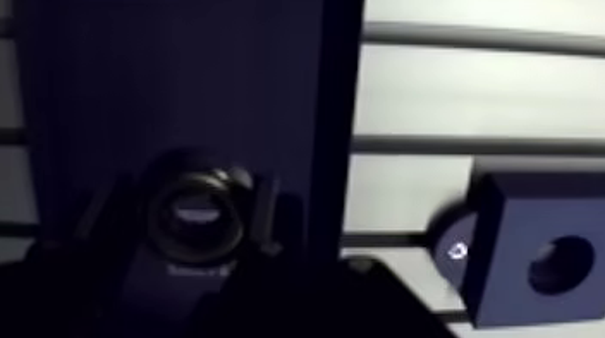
[request] Does the gap between the lens and the dark blue housing @ (549, 246) exceed 200 millimetres? Return JSON.
[reply] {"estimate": true}
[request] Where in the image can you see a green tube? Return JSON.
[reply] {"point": null}
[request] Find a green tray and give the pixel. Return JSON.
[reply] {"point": null}
